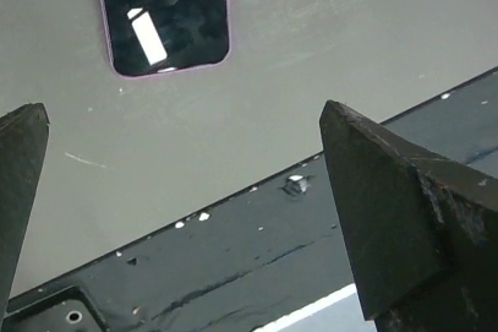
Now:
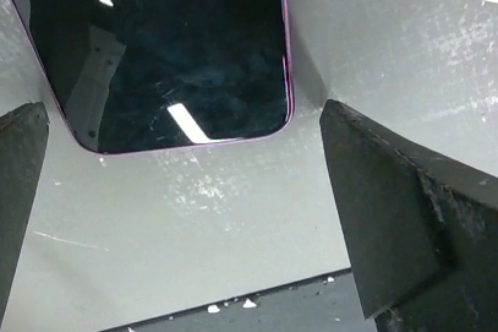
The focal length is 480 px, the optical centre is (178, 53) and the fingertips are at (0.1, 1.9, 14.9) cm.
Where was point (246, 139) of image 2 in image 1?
[204, 65]
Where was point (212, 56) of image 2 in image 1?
[191, 11]
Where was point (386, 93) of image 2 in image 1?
[276, 44]
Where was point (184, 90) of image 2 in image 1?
[176, 31]
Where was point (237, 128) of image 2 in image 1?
[203, 54]
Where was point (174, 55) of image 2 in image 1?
[174, 9]
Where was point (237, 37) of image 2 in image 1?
[205, 1]
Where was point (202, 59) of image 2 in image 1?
[187, 13]
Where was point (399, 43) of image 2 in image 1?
[279, 13]
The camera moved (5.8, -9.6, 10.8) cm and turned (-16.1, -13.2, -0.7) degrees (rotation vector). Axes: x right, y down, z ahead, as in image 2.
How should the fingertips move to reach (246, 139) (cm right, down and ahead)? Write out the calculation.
Same point in image 1: (204, 65)
Lens distortion: small
Corrected for the turn = (204, 65) rotated by (16.1, 13.2, 0.7) degrees = (323, -75)
Disparity in y = -75 − 139 = -214 px
Pixels from centre = -75 − 53 = -128 px
Depth = (focal length × move down − pixels from centre × move ahead) ÷ disparity = (480 × (-9.6) − (-128) × 10.8) ÷ (-214) = (-4608 − (-1382.4)) ÷ (-214) = -3225.6 ÷ (-214) = 15.1 cm
Right of the camera = (x − centre x) × depth ÷ focal length = (246 − 178) × 15.1 ÷ 480 = 2.1 cm
Down from the camera = (y − centre y) × depth ÷ focal length = (139 − 53) × 15.1 ÷ 480 = 2.7 cm
From the fingertips = (right, down, depth) − fingertips = (2.1, 2.7, 15.1) − (0.1, 1.9, 14.9) = (2.0, 0.8, 0.2) cm
Between the fingers? maybe
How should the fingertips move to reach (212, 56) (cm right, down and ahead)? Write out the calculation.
Same point in image 1: (191, 11)
Lens distortion: small
Corrected for the turn = (191, 11) rotated by (16.1, 13.2, 0.7) degrees = (312, -136)
Disparity in y = -136 − 56 = -192 px
Pixels from centre = -136 − 53 = -189 px
Depth = (focal length × move down − pixels from centre × move ahead) ÷ disparity = (480 × (-9.6) − (-189) × 10.8) ÷ (-192) = (-4608 − (-2041.2)) ÷ (-192) = -2566.8 ÷ (-192) = 13.4 cm
Right of the camera = (x − centre x) × depth ÷ focal length = (212 − 178) × 13.4 ÷ 480 = 0.9 cm
Down from the camera = (y − centre y) × depth ÷ focal length = (56 − 53) × 13.4 ÷ 480 = 0.1 cm
From the fingertips = (right, down, depth) − fingertips = (0.9, 0.1, 13.4) − (0.1, 1.9, 14.9) = (0.8, -1.8, -1.5) cm
Between the fingers? no
